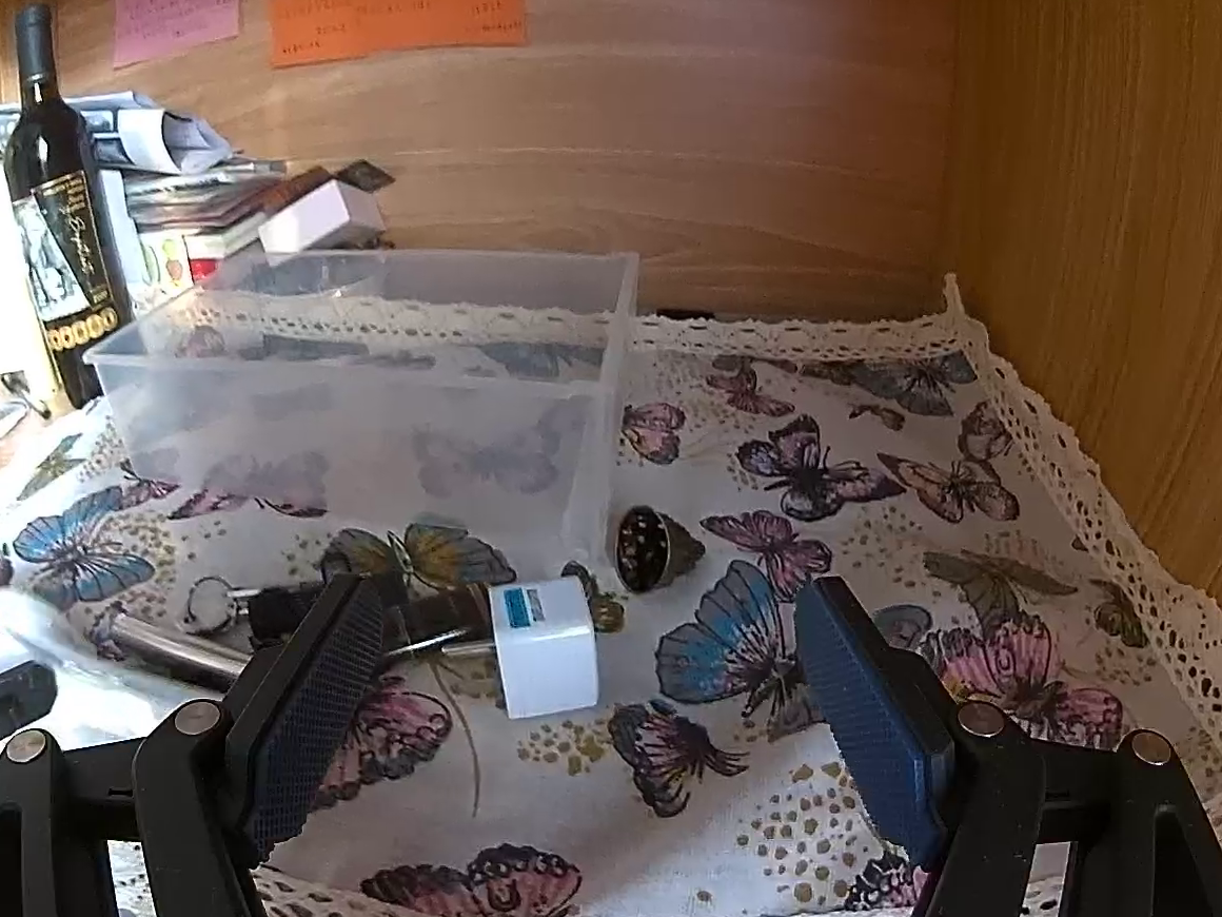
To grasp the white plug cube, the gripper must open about 29 mm.
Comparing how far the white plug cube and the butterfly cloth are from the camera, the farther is the butterfly cloth.
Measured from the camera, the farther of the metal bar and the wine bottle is the wine bottle.
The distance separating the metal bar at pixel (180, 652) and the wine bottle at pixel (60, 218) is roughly 306 mm.
